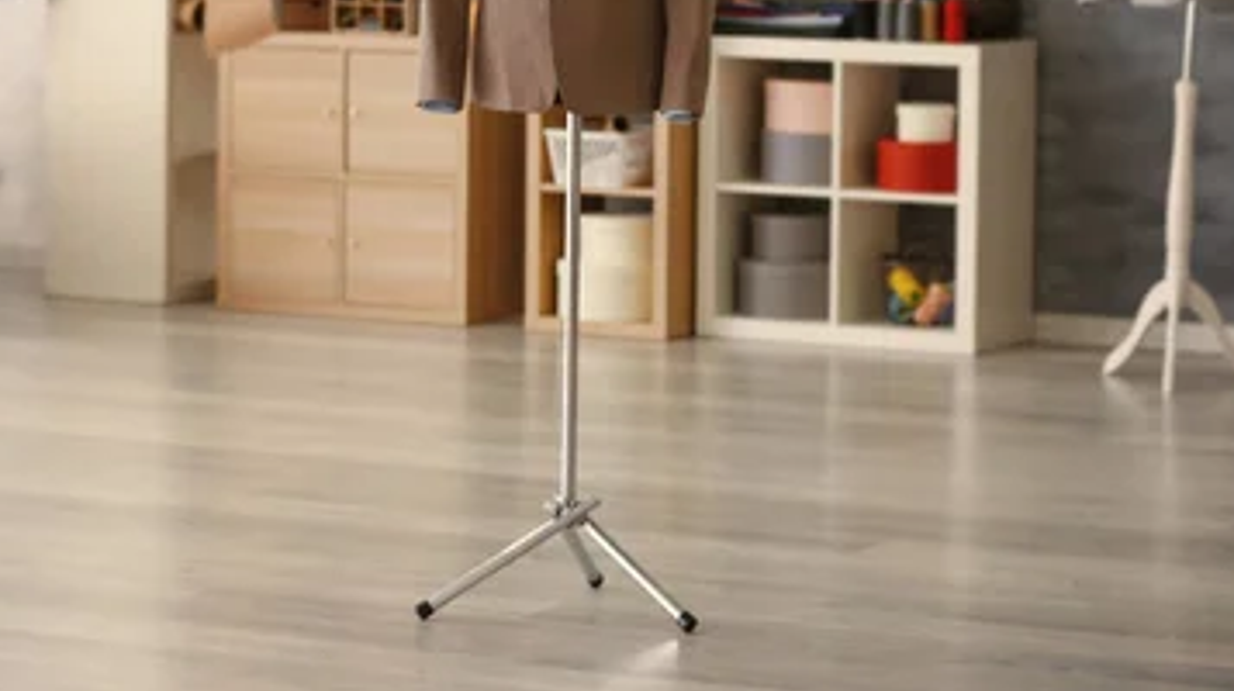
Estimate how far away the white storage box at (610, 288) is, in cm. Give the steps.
Edges: (555, 288), (651, 300)
Physical size ~ 25.7 cm
Apparent size = sqrt((651 - 555)**2 + (300 - 288)**2) = 97 px
Focal length ~ 3500 px
Distance from the camera = focal length * physical size / apparent size = 3500 * 25.7 / 97 = 927.3 cm
